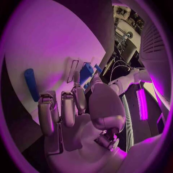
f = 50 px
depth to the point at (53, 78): 9.0 cm
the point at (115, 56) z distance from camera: 60.8 cm
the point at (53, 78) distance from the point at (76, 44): 7.6 cm
